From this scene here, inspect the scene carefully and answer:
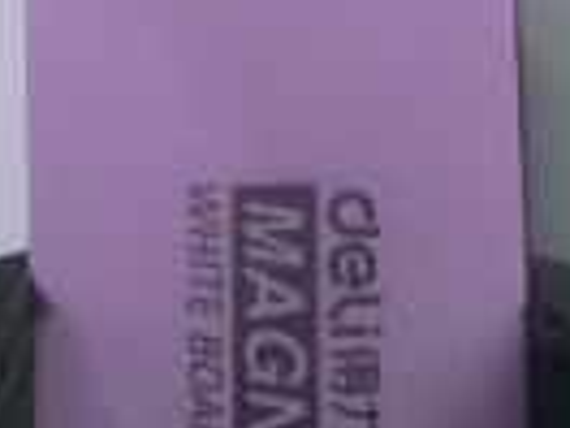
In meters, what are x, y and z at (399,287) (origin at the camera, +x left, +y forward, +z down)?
(-0.010, 0.083, 0.006)

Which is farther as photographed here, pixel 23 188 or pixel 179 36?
pixel 23 188

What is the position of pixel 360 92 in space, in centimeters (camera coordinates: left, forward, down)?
(-0.6, 8.4, -1.1)

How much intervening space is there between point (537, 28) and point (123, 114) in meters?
0.07

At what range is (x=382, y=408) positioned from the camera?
0.271 ft

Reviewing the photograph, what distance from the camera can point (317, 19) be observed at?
3.34 inches

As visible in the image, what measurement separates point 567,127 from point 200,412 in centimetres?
7.0

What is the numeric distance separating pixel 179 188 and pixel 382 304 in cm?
2.1

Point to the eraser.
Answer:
[278, 313]

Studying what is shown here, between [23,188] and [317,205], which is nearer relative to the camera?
[317,205]

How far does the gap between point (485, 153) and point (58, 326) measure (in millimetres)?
41

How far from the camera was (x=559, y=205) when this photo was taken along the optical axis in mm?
122

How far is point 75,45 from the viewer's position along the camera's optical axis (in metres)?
0.09

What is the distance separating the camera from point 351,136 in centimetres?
8.4

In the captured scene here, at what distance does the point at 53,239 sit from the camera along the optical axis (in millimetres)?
84

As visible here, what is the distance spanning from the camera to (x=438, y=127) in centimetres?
8.4

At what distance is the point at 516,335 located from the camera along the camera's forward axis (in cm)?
8.4
